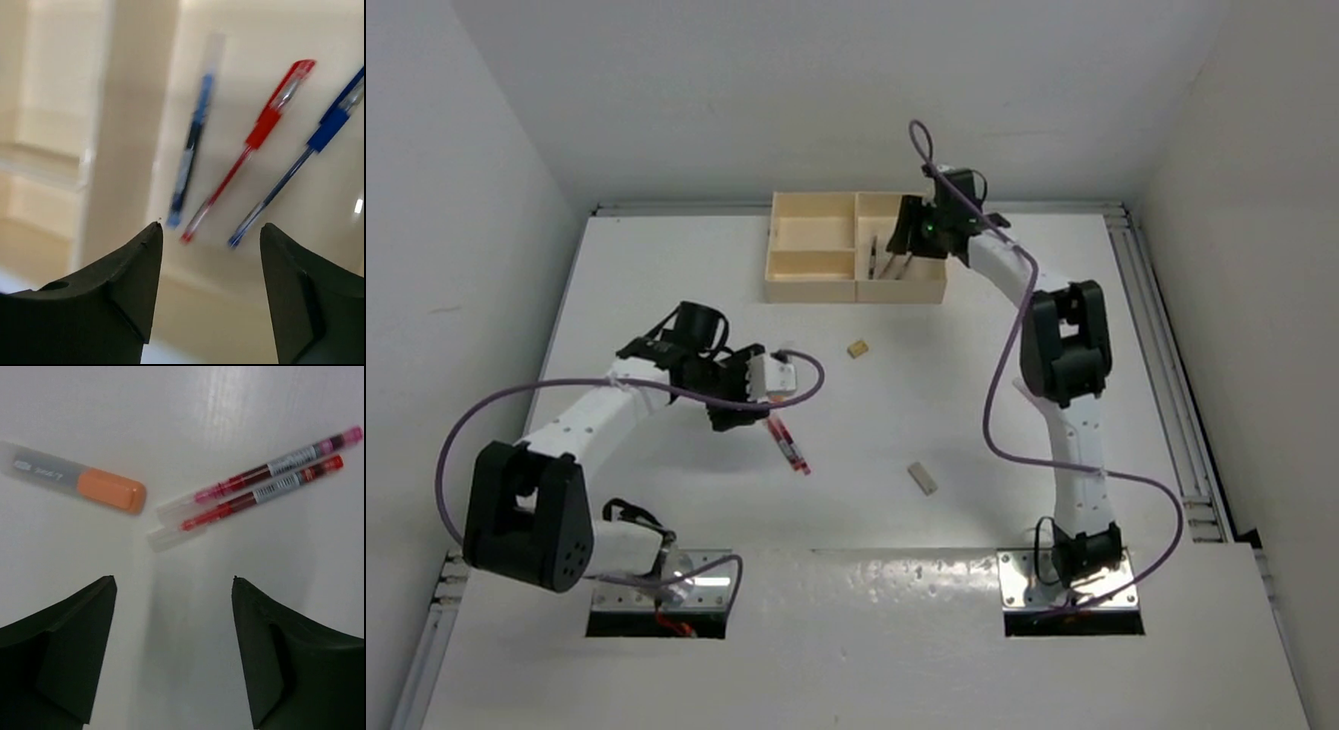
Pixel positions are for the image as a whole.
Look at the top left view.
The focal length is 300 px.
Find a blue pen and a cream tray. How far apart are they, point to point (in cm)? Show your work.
Blue pen: pixel (192, 140), depth ≈ 21.4 cm
Cream tray: pixel (131, 114), depth ≈ 19.9 cm
Gap in the image plane ≈ 4.2 cm
Depth gap = 21.4 - 19.9 = 1.5 cm
Straight-line distance = √(gap in the image plane² + depth gap²) = √(4.2² + 1.5²) = 4.5 cm
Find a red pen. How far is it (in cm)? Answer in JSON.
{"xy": [254, 144], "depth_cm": 20.0}
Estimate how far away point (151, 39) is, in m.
0.198
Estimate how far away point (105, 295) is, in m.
0.070
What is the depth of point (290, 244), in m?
0.111
